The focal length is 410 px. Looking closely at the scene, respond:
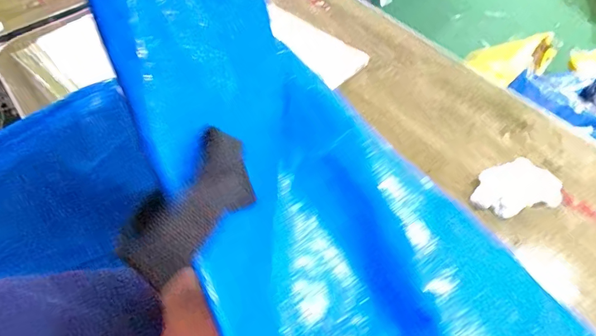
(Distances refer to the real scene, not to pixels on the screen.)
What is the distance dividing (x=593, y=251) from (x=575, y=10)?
4.739 feet

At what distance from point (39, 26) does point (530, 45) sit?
1.187m

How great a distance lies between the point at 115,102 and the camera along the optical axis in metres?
0.461

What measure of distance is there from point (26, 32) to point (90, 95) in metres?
0.362

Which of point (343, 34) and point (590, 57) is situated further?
point (590, 57)

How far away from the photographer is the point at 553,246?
19.62 inches

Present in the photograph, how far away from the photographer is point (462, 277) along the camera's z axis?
37.0 cm

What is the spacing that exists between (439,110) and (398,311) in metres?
0.357

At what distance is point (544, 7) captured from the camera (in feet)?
5.164

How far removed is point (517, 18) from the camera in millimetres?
1536

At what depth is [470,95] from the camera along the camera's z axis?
0.637 m

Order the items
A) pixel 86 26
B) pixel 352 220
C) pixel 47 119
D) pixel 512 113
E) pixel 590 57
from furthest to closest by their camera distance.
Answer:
pixel 590 57, pixel 86 26, pixel 512 113, pixel 47 119, pixel 352 220

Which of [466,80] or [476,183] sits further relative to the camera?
[466,80]

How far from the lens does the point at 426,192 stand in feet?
1.325

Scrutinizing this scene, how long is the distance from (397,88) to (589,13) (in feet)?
4.568

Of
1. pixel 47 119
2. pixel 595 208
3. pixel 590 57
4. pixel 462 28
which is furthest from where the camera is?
pixel 462 28

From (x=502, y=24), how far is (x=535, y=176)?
3.890 feet

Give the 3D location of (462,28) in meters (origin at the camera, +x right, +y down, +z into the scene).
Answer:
(0.578, -0.494, 1.496)

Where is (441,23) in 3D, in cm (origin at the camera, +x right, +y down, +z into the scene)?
(50.8, -51.4, 149.7)

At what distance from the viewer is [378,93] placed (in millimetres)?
625

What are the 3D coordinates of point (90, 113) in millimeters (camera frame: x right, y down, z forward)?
(-242, -63, 457)

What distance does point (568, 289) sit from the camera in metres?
0.471

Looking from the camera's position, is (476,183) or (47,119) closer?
(47,119)
